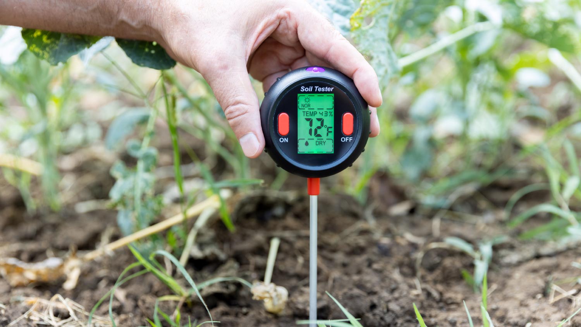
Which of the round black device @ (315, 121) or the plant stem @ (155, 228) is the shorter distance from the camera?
the round black device
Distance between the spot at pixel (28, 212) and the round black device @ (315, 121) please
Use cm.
37.2 centimeters
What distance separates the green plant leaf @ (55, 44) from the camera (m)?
0.539 meters
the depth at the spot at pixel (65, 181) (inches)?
31.4 inches
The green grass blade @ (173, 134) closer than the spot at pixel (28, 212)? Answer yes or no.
yes
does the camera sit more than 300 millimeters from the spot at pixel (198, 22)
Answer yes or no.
yes
